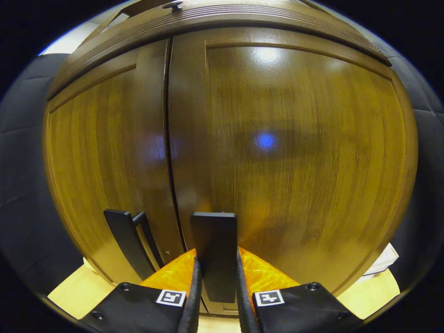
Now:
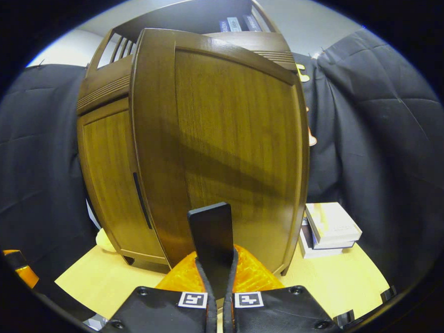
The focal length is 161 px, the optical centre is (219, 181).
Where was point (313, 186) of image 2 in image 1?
hidden
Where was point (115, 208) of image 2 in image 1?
[94, 243]
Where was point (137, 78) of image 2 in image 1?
moved
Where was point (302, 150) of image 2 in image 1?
[404, 171]
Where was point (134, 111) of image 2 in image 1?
moved
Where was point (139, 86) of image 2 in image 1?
moved
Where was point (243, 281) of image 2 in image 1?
on the gripper
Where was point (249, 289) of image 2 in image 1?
on the gripper
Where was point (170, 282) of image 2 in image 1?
on the gripper
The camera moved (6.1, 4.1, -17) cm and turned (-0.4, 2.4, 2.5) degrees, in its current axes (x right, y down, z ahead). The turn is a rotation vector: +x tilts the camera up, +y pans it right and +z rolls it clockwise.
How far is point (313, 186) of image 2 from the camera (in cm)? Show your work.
Same point in image 1: hidden, so can't triangulate
Estimated depth ≈ 94.0 cm
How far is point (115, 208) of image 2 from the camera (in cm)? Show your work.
Same point in image 1: (94, 243)
Lens distortion: too large to triangulate
Estimated depth ≈ 34.2 cm
